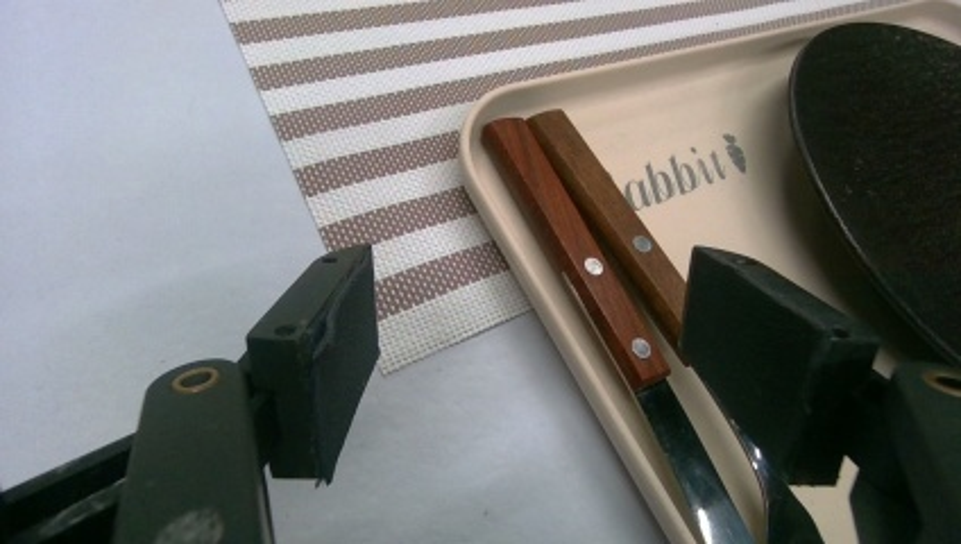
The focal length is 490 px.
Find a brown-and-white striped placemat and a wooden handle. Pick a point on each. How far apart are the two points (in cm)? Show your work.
Brown-and-white striped placemat: at (372, 71), depth ≈ 18.1 cm
Wooden handle: at (545, 202), depth ≈ 15.8 cm
Offset across the image ≈ 8.0 cm
Depth offset = 18.1 - 15.8 = 2.3 cm
Distance = sqrt(offset across the image^2 + depth offset^2) = sqrt(8.0^2 + 2.3^2) = 8.3 cm
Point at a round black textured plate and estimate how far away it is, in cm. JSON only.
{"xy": [876, 75], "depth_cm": 23.1}
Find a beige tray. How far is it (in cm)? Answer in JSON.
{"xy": [656, 107], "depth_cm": 20.8}
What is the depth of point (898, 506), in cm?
6.1
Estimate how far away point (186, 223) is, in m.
0.137
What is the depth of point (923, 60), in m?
0.243
